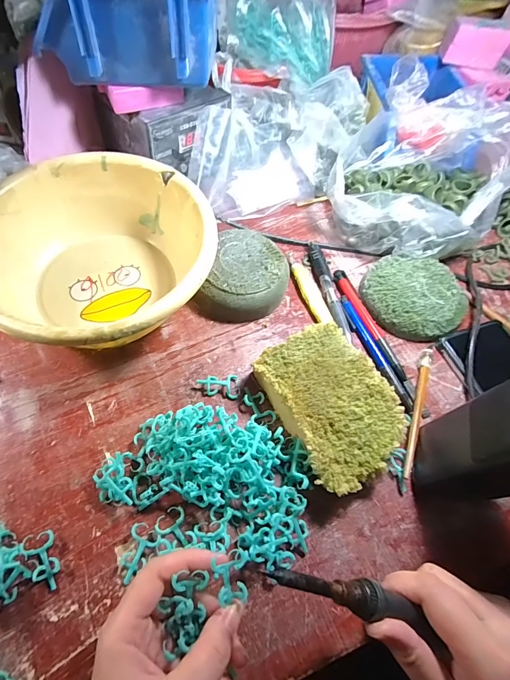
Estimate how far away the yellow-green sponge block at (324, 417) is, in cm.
30.4
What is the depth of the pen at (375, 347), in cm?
34.8
